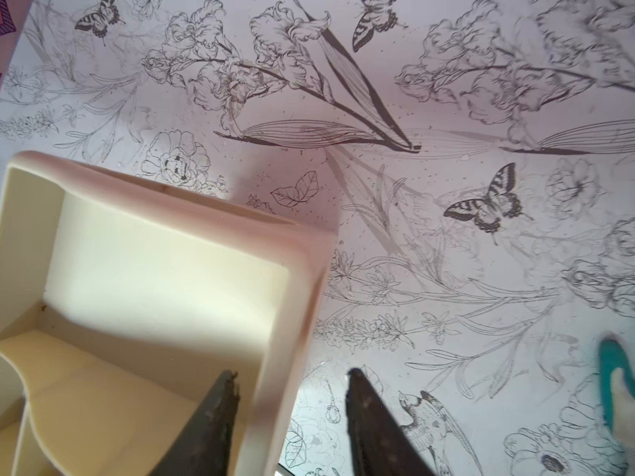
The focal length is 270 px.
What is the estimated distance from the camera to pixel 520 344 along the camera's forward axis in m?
0.338

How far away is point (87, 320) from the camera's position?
0.134 m

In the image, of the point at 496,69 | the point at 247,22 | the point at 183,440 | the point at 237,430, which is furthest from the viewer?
the point at 247,22

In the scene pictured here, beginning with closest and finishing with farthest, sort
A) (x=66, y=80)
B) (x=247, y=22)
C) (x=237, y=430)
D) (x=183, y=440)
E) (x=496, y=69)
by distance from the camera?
(x=183, y=440)
(x=237, y=430)
(x=496, y=69)
(x=247, y=22)
(x=66, y=80)

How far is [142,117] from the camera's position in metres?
0.374

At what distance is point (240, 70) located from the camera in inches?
14.13

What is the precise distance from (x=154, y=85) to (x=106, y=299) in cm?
36.4

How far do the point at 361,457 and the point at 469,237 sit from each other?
0.309 meters

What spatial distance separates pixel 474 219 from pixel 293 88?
0.274 meters

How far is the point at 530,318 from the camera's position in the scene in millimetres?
336

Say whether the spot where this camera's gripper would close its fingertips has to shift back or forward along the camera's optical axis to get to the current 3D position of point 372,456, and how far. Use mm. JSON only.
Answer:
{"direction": "back", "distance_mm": 20}

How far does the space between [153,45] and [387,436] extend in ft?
1.661

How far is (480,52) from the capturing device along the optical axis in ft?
1.092

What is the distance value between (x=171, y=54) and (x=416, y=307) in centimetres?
47.2

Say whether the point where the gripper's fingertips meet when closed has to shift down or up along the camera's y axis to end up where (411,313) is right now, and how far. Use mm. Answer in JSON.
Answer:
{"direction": "down", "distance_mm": 38}

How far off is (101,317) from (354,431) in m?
0.136

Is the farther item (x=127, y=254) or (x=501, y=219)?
(x=501, y=219)

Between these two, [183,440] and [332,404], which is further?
[332,404]

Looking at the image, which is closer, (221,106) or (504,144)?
(504,144)

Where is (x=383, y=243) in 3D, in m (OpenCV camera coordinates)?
(0.082, 0.006, 0.348)

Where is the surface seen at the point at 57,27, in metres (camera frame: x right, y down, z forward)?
(-0.418, -0.315, 0.383)

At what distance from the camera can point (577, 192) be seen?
1.077ft

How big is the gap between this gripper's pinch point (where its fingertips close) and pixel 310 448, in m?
0.341

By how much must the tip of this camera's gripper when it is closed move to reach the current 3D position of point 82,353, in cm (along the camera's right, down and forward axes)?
(-11.7, 0.8, 3.6)

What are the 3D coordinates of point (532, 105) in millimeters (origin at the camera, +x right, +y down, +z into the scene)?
(242, -141, 330)

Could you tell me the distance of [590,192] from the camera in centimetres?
32.7

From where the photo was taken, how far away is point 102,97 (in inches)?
14.92
